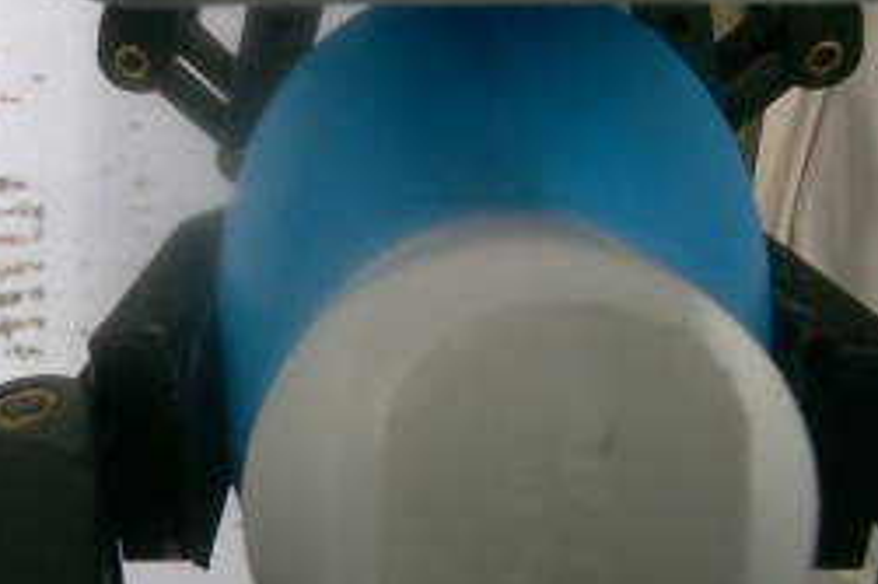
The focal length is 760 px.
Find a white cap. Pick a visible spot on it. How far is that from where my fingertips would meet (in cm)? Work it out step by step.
Where the fingertips would meet: pixel (454, 260), depth ≈ 11.4 cm
White cap: pixel (529, 463), depth ≈ 5.7 cm
Ahead = object depth − fingertip depth = 5.7 − 11.4 = -5.7 cm
Right of the fingertips ≈ 0.1 cm
Down from the fingertips ≈ 1.2 cm
Straight-line distance = √(ahead² + right² + down²) = √((-5.7)² + 0.1² + 1.2²) = 5.8 cm
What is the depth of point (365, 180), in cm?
7.2
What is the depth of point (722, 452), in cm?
5.8
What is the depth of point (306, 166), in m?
0.078
